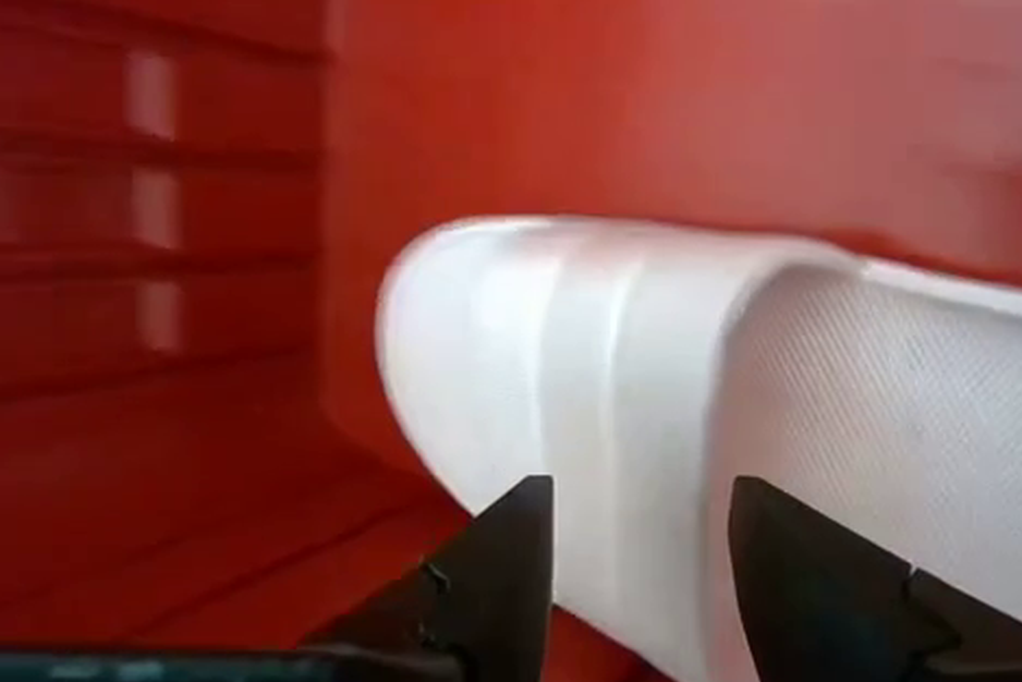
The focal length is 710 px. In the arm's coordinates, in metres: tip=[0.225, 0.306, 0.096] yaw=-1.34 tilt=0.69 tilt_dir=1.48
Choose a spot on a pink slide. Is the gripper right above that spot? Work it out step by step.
Pink slide: pixel (816, 458)
Where the gripper would land: (808, 435)
Error right in the picture ≈ 0.002 m
Error up in the picture ≈ -0.007 m
Picture right, in the arm's axes = (cos(yaw), sin(yaw)) = (cos(-1.34), sin(-1.34)) = (0.229, -0.973)
Picture up, in the arm's axes = (-sin(yaw), cos(yaw)) = (0.973, 0.229)
Move = error right * picture right + error up * picture up = 0.002 * (0.229, -0.973) + (-0.007) * (0.973, 0.229) = (-0.006, -0.004) m
New position = tip + move = (0.225, 0.306) + (-0.006, -0.004) = (0.219, 0.302) m
Distance to move = sqrt((-0.006)^2 + (-0.004)^2) = 0.007 m
Lined up (within 0.02 m)? 0.007 < 0.02, so yes
